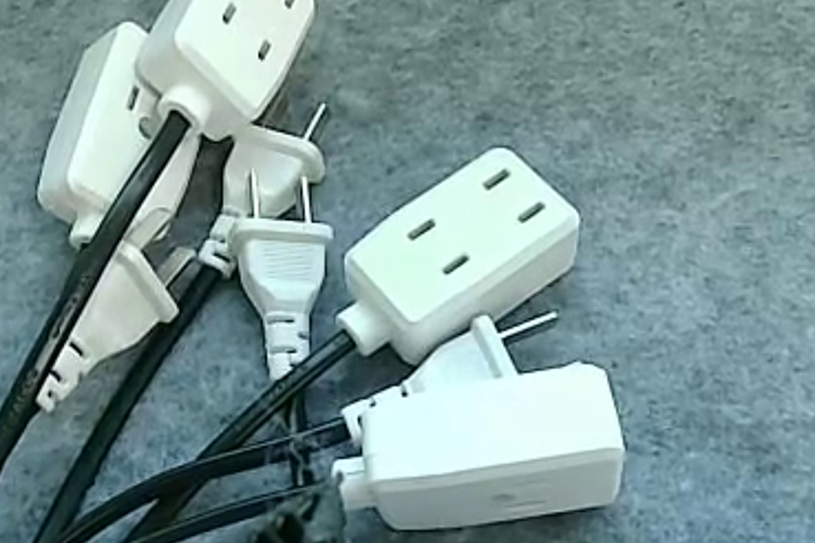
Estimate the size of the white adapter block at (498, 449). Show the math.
True size ≈ 6.0 cm
Endpoints: (337, 478), (620, 429)
Size in the image = √((620 - 337)² + (478 - 429)²) = 287 px
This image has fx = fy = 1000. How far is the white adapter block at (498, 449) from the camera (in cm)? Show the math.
Distance from the camera = focal length · true size / size in the image = 1000 · 6.0 / 287 = 20.9 cm
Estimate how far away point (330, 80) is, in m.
0.295
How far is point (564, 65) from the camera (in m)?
0.294
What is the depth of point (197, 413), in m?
0.251
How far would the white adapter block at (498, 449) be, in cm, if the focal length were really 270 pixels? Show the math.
Distance from the camera = focal length · true size / size in the image = 270 · 6.0 / 287 = 5.6 cm
